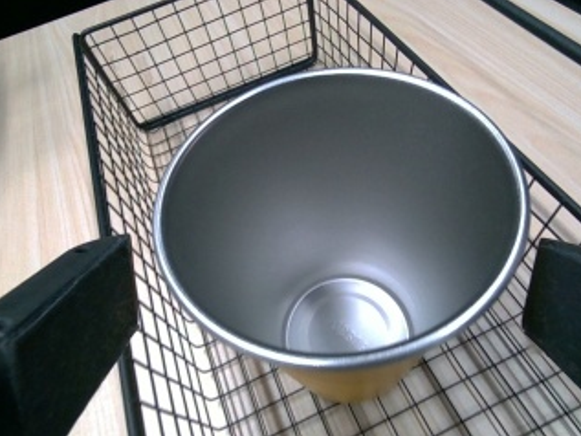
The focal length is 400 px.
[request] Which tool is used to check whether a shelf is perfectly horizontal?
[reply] A spirit level
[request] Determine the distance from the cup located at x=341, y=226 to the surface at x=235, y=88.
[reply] about 17.3cm
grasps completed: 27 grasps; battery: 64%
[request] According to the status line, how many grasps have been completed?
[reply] 27 grasps
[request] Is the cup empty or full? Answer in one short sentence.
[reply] The cup is empty.
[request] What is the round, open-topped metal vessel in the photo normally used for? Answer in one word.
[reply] Drinking
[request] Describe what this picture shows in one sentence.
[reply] A metal cup with a grey interior and a yellowish outside sits in a black wire basket on a light wood-grain surface, with dark gripper fingers at both sides.
